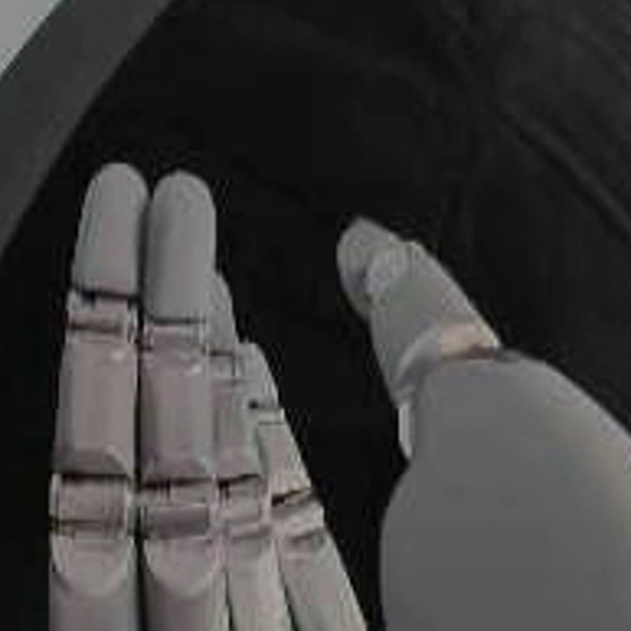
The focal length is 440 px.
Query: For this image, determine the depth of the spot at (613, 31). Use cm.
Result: 131.9 centimetres
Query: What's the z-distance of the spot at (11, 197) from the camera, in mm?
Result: 295 millimetres
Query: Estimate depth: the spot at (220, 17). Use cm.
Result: 81.1 centimetres
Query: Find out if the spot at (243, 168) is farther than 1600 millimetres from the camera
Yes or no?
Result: No
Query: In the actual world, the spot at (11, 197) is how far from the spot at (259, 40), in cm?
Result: 64.7 centimetres
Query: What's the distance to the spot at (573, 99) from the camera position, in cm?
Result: 110.4 centimetres
